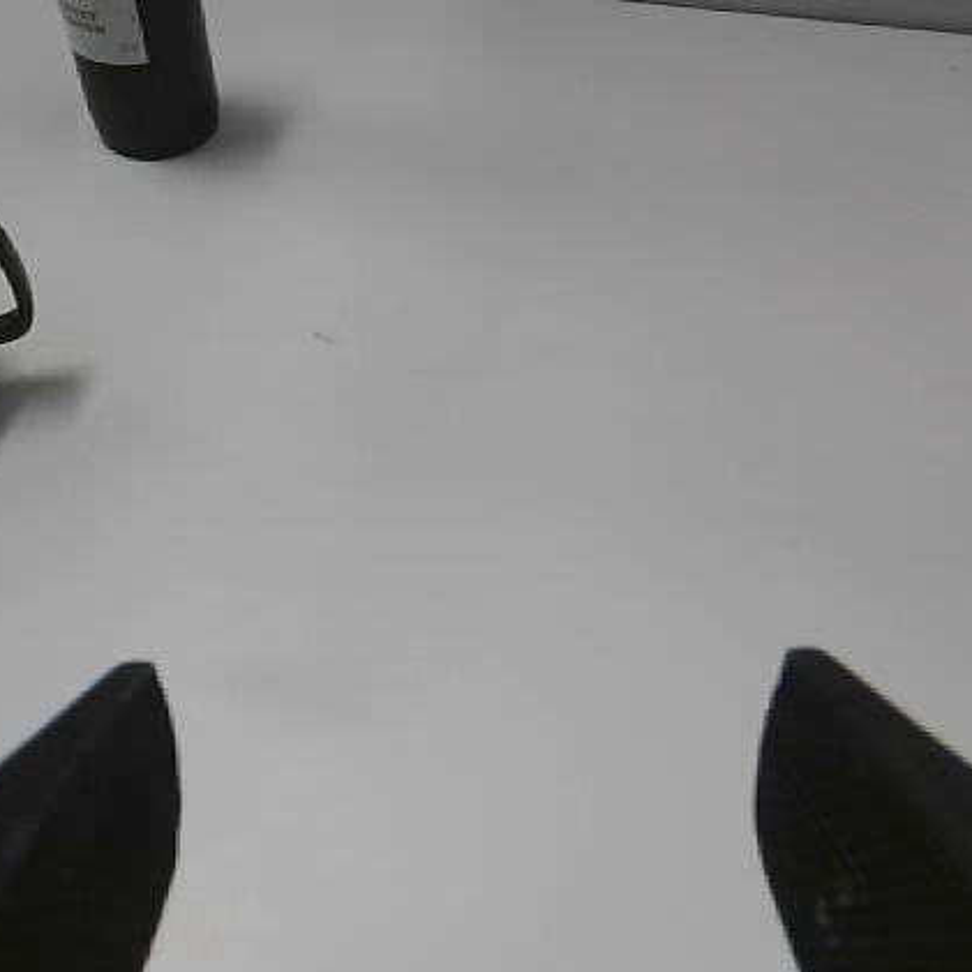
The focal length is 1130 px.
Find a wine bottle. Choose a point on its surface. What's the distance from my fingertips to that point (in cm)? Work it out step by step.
Where the fingertips would meet: pixel (476, 750), depth ≈ 12.1 cm
Wine bottle: pixel (139, 70), depth ≈ 48.9 cm
Ahead = object depth - fingertip depth = 48.9 - 12.1 = 36.8 cm
Right of the fingertips ≈ -14.8 cm
Down from the fingertips ≈ -21.5 cm
Straight-line distance = sqrt(ahead^2 + right^2 + down^2) = sqrt(36.8^2 + (-14.8)^2 + (-21.5)^2) = 45.1 cm
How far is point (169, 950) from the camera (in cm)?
30.3
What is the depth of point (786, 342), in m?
0.453
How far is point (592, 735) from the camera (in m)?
0.344
